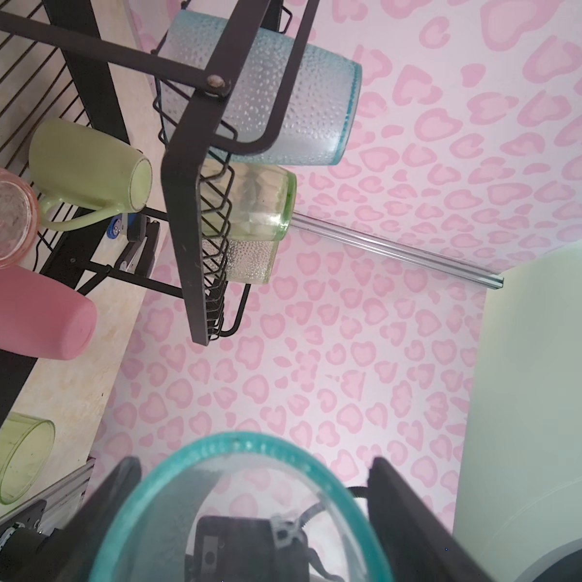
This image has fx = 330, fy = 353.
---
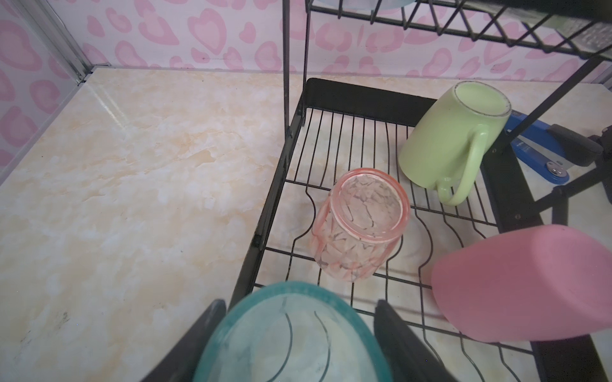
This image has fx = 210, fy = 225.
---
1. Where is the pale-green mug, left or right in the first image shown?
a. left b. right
a.
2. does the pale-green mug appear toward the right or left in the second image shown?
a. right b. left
a.
